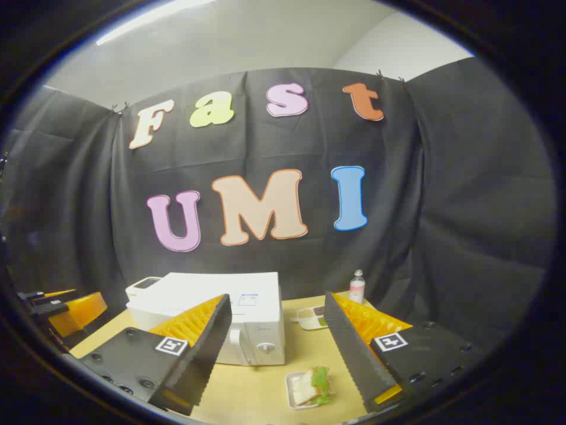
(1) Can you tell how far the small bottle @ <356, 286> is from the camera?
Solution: The small bottle @ <356, 286> sits about 65.7 cm away.
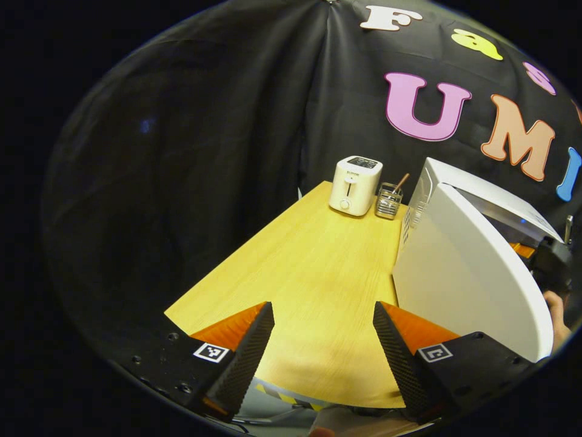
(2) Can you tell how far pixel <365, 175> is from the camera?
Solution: Pixel <365, 175> sits about 48.0 cm away.
